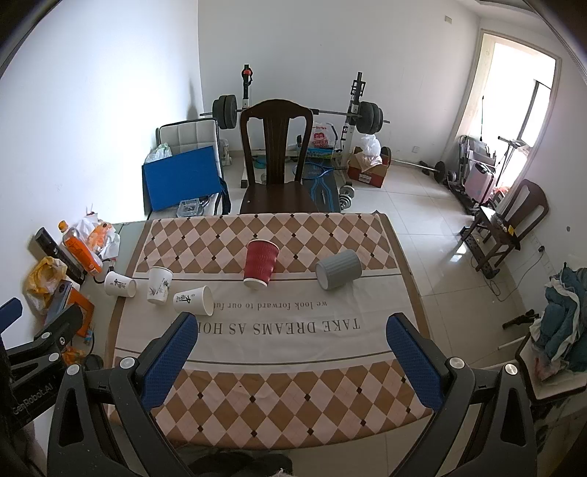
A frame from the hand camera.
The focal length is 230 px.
Compute the depth of pixel (251, 319) in camera coordinates. I need it in meters.
0.55

What distance separates pixel (213, 181) from the camera? I need it in meters.
1.25

Which one is more distant from the lens: pixel (231, 379) or pixel (219, 306)?
pixel (219, 306)

Is pixel (421, 87) less than 1 m out from the lens? Yes or no?
no

what is distance of pixel (409, 87) to the camera
I need it in meters.
1.76

